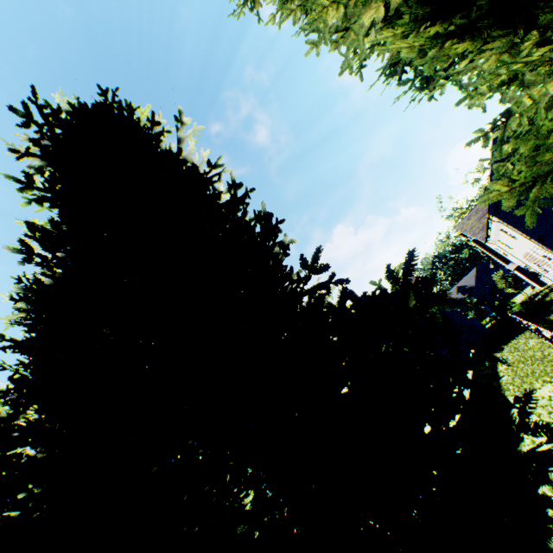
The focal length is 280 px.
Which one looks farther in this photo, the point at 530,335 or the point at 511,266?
the point at 511,266

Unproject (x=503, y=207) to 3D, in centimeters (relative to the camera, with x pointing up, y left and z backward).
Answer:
(88, -292, -356)

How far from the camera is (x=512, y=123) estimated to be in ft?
11.9

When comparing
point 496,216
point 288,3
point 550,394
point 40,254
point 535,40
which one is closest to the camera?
point 535,40

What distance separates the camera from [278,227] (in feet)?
15.3

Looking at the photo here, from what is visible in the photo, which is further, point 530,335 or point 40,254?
point 530,335

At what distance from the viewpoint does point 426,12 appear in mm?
3740

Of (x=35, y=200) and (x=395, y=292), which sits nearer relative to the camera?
(x=395, y=292)

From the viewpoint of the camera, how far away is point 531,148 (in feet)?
10.3

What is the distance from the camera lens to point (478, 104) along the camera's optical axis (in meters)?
3.73

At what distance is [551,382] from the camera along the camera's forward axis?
8.03 meters

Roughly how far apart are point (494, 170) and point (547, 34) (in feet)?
6.32

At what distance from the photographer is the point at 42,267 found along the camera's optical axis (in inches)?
375

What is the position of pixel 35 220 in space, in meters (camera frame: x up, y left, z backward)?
(1.13, 4.89, -5.62)

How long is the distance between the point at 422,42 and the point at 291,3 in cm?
463

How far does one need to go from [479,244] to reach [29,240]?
4165cm

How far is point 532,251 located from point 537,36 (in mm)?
26712

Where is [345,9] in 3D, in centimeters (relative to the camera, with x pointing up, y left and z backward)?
(399, -103, -413)

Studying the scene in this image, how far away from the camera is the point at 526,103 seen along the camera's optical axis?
11.5ft

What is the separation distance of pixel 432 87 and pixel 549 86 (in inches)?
95.5

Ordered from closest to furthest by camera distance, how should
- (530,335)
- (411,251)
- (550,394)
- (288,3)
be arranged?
(411,251), (288,3), (550,394), (530,335)

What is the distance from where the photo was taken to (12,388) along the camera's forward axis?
629cm

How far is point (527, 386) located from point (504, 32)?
10.2 metres
